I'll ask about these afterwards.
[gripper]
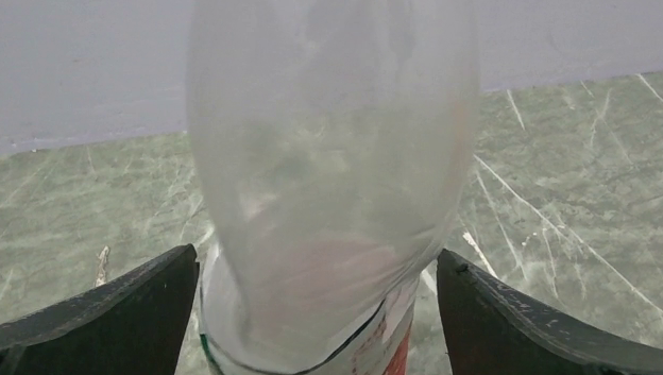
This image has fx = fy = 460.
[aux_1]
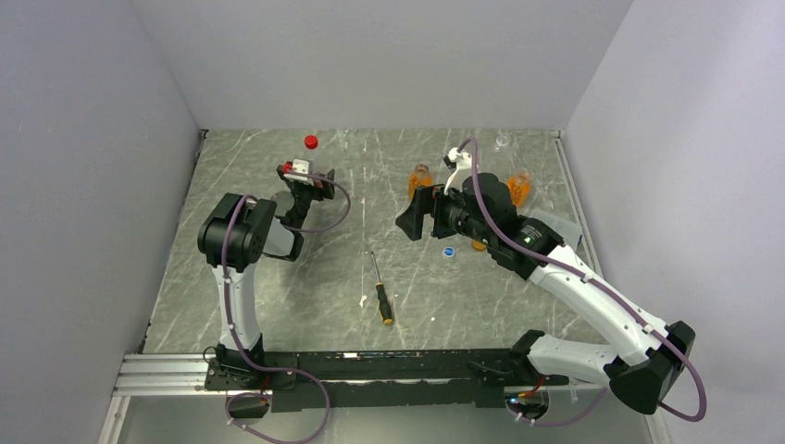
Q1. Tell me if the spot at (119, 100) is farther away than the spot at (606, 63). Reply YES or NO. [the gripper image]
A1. NO

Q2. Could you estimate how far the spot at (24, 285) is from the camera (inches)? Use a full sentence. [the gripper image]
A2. The depth at the spot at (24, 285) is 10.1 in.

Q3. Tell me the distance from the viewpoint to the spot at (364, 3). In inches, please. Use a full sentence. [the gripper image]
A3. The z-distance from the camera to the spot at (364, 3) is 13.5 in.

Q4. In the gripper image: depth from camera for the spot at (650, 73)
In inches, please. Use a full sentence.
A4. Looking through the camera, the spot at (650, 73) is about 18.4 in away.

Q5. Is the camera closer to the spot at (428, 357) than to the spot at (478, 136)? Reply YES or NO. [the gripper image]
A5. YES

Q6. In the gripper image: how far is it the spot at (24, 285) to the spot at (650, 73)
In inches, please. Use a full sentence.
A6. The real-world distance between the spot at (24, 285) and the spot at (650, 73) is approximately 22.4 in.

